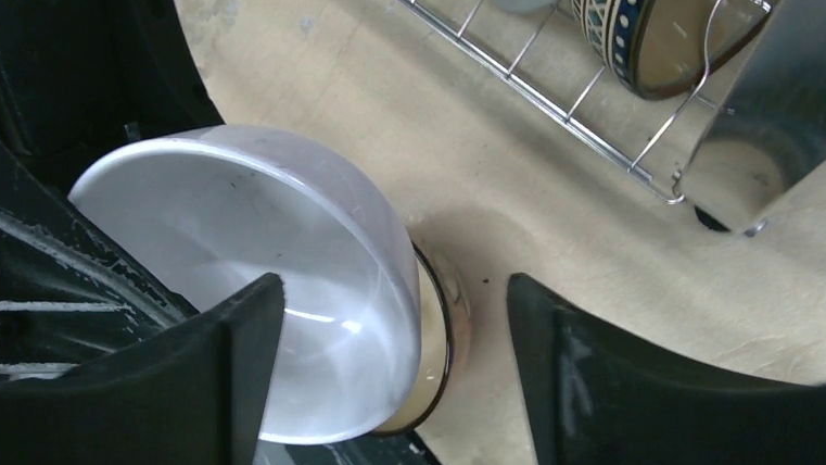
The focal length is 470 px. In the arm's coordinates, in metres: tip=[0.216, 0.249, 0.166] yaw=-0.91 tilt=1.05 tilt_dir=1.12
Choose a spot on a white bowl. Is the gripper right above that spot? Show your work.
White bowl: pixel (230, 202)
Going straight down, the gripper lands at: (395, 280)
Offset right in the picture ~ -0.045 m
Offset up in the picture ~ 0.025 m
Picture right, in the arm's axes = (cos(yaw), sin(yaw)) = (cos(-0.91), sin(-0.91)) = (0.614, -0.790)
Picture up, in the arm's axes = (-sin(yaw), cos(yaw)) = (0.790, 0.614)
Move = offset right * picture right + offset up * picture up = -0.045 * (0.614, -0.790) + 0.025 * (0.790, 0.614) = (-0.008, 0.051) m
Target = tip + move = (0.216, 0.249) + (-0.008, 0.051) = (0.208, 0.300) m
Distance to move = sqrt((-0.008)**2 + 0.051**2) = 0.052 m
Lined up (within 0.02 m)? 0.052 >= 0.02, so no
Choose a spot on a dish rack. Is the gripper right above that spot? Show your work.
Dish rack: pixel (543, 102)
Going straight down, the gripper lands at: (395, 280)
Offset right in the picture ~ 0.008 m
Offset up in the picture ~ 0.077 m
Picture right, in the arm's axes = (cos(yaw), sin(yaw)) = (cos(-0.91), sin(-0.91)) = (0.614, -0.790)
Picture up, in the arm's axes = (-sin(yaw), cos(yaw)) = (0.790, 0.614)
Move = offset right * picture right + offset up * picture up = 0.008 * (0.614, -0.790) + 0.077 * (0.790, 0.614) = (0.066, 0.041) m
Target = tip + move = (0.216, 0.249) + (0.066, 0.041) = (0.282, 0.290) m
Distance to move = sqrt(0.066**2 + 0.041**2) = 0.078 m
Lined up (within 0.02 m)? 0.078 >= 0.02, so no
